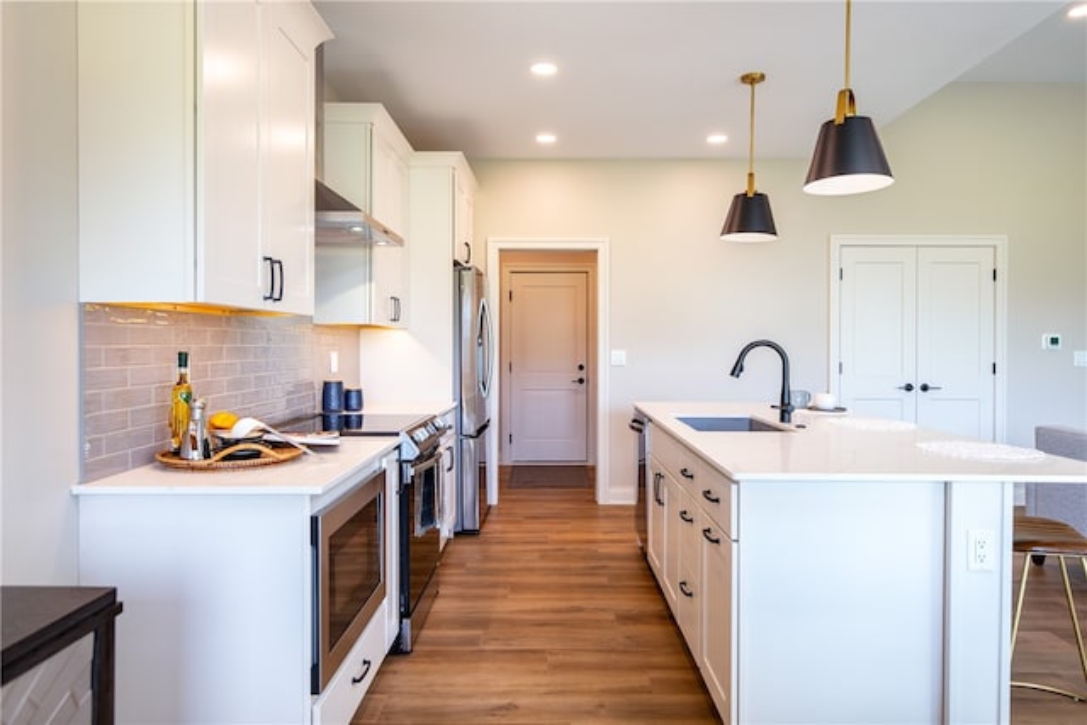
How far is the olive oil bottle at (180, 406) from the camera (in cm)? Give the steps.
Edge pixels: (187, 351), (175, 450)
True span ≈ 28.7 cm
Span in the image = √((187 − 175)² + (450 − 351)²) = 100 px
Focal length ≈ 590 px
Distance = focal length × true span ÷ span in the image = 590 × 28.7 ÷ 100 = 169.3 cm
